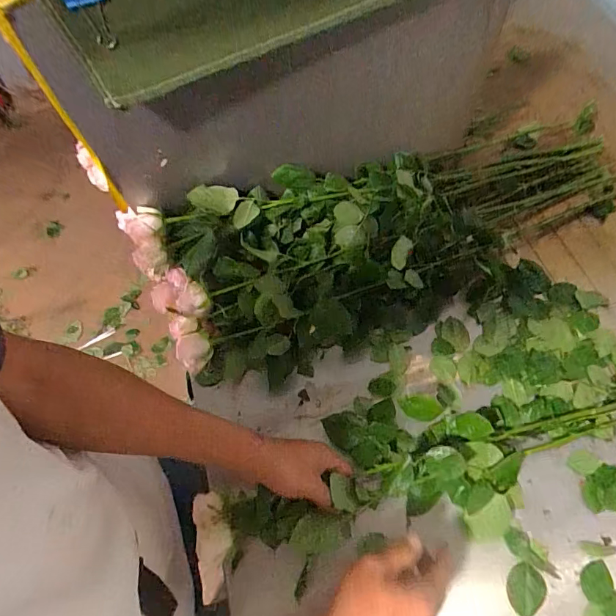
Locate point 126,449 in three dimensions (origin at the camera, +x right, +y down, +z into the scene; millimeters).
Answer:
(-178, 139, 429)

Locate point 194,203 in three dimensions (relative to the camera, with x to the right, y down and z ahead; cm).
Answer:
(-14.1, -13.0, 55.3)

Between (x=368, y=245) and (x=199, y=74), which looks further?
(x=368, y=245)

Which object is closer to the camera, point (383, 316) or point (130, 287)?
point (383, 316)

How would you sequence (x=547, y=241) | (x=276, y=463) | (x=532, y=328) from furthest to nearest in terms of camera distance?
(x=547, y=241)
(x=532, y=328)
(x=276, y=463)

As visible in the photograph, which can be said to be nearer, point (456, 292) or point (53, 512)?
point (53, 512)

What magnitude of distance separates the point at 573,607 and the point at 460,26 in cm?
66.2

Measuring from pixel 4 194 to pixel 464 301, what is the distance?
1591 mm

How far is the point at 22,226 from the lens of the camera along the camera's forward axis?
1.504 meters

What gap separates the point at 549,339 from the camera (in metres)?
0.594

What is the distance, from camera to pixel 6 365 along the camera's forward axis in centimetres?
36.9

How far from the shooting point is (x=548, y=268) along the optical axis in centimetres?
64.9

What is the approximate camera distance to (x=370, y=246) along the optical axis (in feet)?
2.033

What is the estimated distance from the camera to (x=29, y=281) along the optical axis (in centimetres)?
144.3

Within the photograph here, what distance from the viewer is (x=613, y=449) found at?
52.8 centimetres

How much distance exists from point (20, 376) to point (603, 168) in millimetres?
850

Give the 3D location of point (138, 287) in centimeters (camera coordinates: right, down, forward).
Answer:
(-56.7, -6.6, 147.6)

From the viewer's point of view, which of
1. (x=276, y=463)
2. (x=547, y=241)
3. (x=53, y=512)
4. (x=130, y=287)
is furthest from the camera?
(x=130, y=287)

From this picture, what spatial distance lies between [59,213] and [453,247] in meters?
1.435

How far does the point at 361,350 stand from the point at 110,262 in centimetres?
123.6

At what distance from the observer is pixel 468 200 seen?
0.664 meters

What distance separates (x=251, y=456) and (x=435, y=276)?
0.361 meters

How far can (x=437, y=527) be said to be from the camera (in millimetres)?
494
